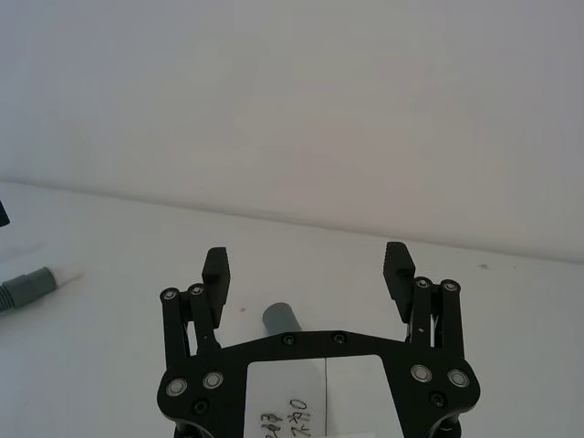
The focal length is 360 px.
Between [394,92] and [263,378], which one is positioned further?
[394,92]

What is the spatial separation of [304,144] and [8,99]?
42.5cm

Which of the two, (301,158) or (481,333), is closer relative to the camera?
(481,333)

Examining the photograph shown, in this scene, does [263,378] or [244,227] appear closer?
[263,378]

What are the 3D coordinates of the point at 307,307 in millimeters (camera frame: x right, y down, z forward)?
(13, 86, 351)

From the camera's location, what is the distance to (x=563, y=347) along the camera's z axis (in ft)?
1.06

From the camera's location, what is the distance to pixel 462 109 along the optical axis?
36.3 centimetres

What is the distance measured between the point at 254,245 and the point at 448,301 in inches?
12.25

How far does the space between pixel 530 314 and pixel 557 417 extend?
0.11 m

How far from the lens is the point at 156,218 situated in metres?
0.47

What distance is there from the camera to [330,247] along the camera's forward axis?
0.43m

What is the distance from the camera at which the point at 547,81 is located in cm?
33.7

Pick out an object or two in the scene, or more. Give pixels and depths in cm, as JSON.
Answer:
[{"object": "collar", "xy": [282, 319], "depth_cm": 30.4}]

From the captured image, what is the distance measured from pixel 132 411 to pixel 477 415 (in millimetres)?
256

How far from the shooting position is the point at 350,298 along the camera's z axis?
36.3 centimetres

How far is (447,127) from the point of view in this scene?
37.4 centimetres

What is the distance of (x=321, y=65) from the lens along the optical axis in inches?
14.97

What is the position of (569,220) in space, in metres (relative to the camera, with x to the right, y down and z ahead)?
(0.312, 0.002, 0.401)
